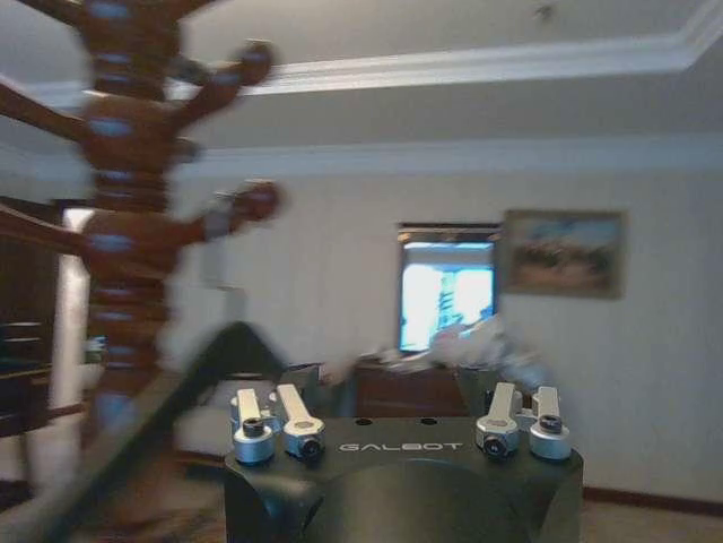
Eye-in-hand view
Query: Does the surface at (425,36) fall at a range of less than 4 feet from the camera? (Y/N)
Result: N
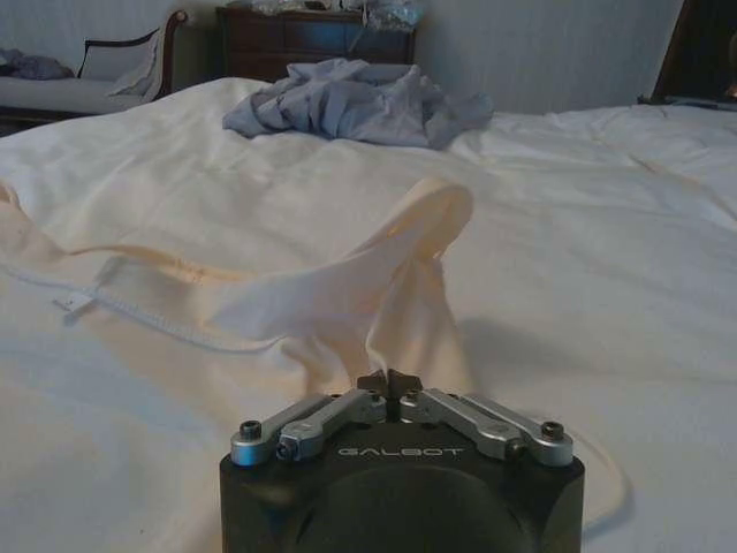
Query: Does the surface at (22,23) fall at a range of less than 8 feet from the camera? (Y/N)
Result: N
